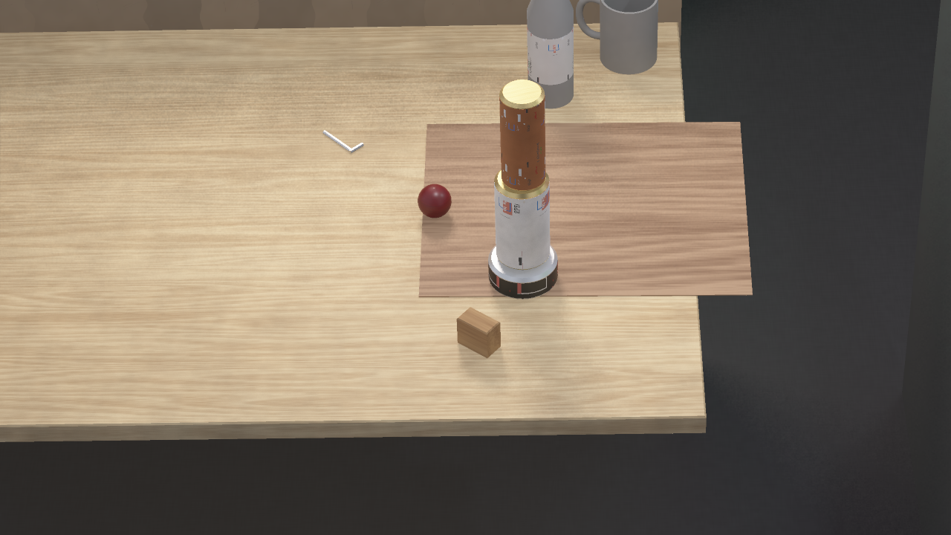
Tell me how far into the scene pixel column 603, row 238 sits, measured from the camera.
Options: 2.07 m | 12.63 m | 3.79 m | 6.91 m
3.79 m
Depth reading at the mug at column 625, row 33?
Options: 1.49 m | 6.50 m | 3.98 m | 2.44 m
3.98 m
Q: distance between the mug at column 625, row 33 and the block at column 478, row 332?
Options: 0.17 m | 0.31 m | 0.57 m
0.57 m
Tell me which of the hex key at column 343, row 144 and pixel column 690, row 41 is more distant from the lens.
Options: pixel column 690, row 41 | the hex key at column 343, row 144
pixel column 690, row 41
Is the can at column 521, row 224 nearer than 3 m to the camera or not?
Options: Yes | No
No
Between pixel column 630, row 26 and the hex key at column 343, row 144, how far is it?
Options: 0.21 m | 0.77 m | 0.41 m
0.41 m
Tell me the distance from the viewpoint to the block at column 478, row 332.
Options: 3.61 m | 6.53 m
3.61 m
